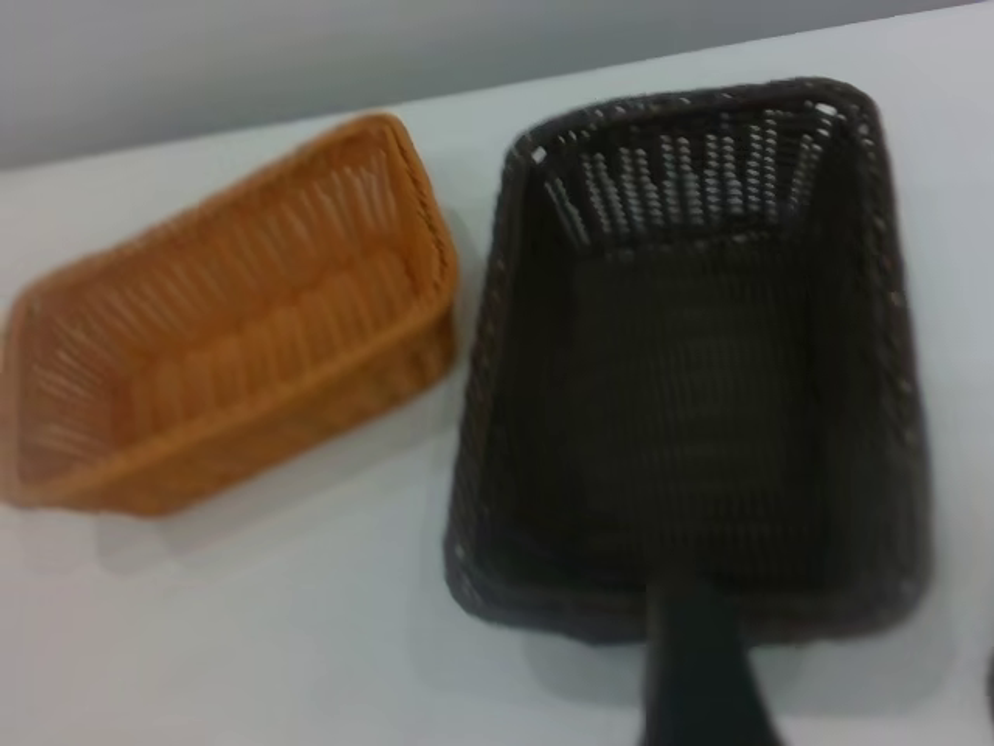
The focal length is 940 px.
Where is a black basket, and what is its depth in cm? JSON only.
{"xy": [699, 356], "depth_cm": 54.2}
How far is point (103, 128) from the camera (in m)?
0.91
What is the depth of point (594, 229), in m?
0.59
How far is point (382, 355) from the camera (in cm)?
52.3
